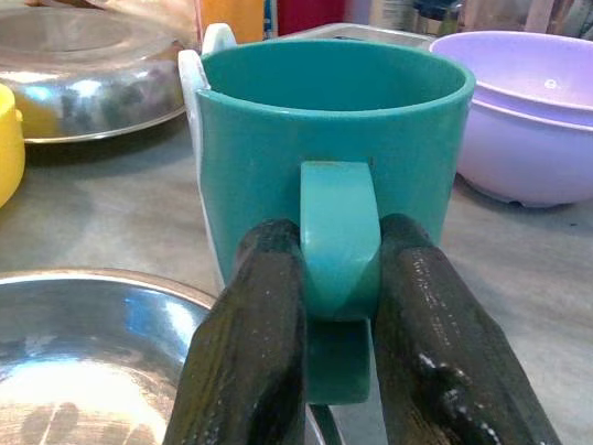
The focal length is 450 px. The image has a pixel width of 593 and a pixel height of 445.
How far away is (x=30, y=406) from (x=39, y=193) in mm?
146

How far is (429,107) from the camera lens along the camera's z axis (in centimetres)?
10.1

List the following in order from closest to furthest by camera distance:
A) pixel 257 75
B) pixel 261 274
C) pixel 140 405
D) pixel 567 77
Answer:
1. pixel 261 274
2. pixel 140 405
3. pixel 257 75
4. pixel 567 77

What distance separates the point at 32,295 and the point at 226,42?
10.4cm

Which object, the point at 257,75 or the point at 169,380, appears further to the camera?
the point at 257,75

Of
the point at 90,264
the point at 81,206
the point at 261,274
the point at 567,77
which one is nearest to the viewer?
the point at 261,274

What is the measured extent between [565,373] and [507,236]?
0.09 metres

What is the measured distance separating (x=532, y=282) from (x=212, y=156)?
0.16 m

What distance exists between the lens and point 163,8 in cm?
34.3

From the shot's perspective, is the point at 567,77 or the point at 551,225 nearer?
the point at 551,225

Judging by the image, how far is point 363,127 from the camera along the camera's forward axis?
0.10 meters

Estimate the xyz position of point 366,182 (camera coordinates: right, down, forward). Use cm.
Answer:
(1.5, -0.8, 9.3)

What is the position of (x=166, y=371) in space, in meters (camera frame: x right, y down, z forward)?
(-0.039, 0.045, 0.138)

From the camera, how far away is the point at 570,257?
21.7 centimetres

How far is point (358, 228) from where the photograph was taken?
0.08 meters

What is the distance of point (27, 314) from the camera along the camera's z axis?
0.14 m

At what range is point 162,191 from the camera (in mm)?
255

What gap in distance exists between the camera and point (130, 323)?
0.14 meters

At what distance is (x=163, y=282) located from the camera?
0.471ft

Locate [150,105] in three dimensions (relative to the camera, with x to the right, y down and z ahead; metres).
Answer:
(-0.087, -0.071, 0.273)

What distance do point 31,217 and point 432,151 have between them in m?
0.20

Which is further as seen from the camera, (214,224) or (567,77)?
(567,77)

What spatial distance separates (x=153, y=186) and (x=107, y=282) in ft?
0.41
